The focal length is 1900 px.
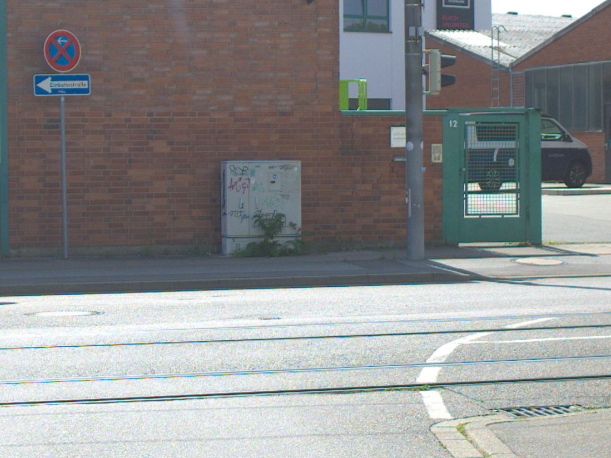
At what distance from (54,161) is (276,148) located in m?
3.29

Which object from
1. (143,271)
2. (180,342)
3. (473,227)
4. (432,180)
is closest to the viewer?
(180,342)

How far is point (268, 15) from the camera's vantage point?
91.6 feet

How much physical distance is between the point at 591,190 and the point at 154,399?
33719 millimetres

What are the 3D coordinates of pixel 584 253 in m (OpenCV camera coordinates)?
(3.98, 0.35, 27.44)

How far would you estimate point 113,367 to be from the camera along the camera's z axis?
1258 centimetres

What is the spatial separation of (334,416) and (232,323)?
5.52 metres

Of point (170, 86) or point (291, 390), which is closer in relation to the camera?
point (291, 390)

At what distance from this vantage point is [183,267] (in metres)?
24.7

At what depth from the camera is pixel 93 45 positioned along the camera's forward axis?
27.0 metres

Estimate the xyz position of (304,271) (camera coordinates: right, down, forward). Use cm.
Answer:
(-1, 54, 2440)

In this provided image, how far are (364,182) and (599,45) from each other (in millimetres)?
25566

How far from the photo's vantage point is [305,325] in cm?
1541

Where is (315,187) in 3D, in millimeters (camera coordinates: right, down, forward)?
(151, -612, 27993)

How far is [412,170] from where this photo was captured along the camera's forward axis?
1126 inches

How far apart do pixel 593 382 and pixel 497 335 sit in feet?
8.41

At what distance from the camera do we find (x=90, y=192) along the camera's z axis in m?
27.4

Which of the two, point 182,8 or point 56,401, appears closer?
point 56,401

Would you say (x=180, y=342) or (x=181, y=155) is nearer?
(x=180, y=342)

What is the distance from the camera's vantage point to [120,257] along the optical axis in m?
25.9

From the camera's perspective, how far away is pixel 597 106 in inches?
2080

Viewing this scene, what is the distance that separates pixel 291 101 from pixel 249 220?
1.92 metres

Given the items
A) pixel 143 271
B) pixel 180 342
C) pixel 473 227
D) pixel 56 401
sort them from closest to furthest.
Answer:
1. pixel 56 401
2. pixel 180 342
3. pixel 143 271
4. pixel 473 227
